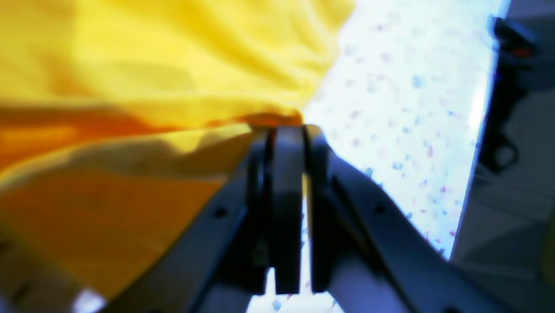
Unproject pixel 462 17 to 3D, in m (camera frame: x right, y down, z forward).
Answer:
(0.216, -0.162, 0.446)

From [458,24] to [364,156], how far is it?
0.22 meters

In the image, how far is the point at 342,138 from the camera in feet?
1.06

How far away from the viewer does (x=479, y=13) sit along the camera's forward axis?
47.5cm

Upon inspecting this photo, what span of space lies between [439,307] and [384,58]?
0.32 metres

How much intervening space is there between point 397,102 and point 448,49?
11.4 centimetres

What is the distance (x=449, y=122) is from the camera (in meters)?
0.45

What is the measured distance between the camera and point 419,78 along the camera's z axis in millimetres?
396

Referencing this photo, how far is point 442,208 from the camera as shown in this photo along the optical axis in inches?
17.91

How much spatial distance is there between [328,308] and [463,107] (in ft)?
0.99

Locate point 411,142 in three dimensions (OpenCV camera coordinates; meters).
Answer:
(0.138, -0.014, 0.397)

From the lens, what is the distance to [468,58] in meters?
0.47

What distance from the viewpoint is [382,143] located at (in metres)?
0.36

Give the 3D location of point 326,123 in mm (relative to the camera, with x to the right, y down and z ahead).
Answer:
(39, -26, 306)

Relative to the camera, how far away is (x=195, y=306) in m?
0.06

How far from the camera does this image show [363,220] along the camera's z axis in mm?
78
